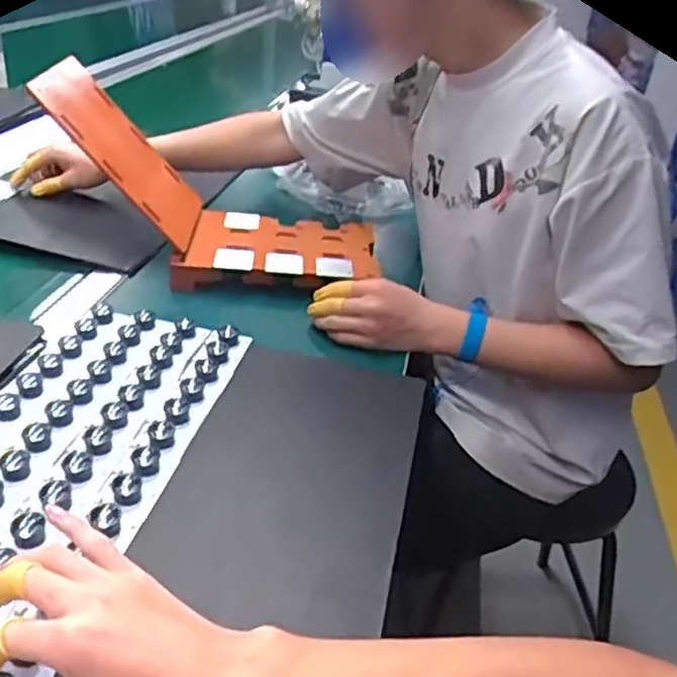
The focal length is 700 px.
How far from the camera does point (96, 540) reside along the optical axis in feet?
1.333

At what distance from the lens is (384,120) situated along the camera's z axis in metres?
0.920

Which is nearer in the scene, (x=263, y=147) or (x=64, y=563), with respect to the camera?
(x=64, y=563)

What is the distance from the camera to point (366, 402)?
0.633m

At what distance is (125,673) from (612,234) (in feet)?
1.732

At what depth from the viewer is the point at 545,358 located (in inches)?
30.14

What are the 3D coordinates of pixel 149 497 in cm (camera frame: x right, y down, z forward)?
(-14.3, 12.0, 53.2)

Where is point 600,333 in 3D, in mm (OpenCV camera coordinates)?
(264, -5, 707)

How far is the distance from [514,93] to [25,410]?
0.546 metres

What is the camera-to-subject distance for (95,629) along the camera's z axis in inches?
13.85

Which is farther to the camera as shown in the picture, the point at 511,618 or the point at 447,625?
the point at 511,618

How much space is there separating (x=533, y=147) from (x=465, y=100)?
0.108m

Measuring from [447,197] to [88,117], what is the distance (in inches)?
16.01

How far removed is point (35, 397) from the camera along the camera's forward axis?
611 millimetres

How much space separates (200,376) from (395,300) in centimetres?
21.6

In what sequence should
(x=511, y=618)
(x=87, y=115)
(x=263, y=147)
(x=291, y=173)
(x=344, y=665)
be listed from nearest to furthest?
(x=344, y=665) → (x=87, y=115) → (x=263, y=147) → (x=291, y=173) → (x=511, y=618)

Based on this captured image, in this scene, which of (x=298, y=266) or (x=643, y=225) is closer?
(x=643, y=225)

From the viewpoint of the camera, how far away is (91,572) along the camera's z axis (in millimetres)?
388

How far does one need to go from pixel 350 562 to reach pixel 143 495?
0.163 m

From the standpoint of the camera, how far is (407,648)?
0.397m

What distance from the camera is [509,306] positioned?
0.785 m

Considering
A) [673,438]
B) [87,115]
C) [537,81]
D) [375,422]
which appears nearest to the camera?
[375,422]

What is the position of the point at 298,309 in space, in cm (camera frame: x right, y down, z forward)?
(-4.5, -3.2, 79.3)
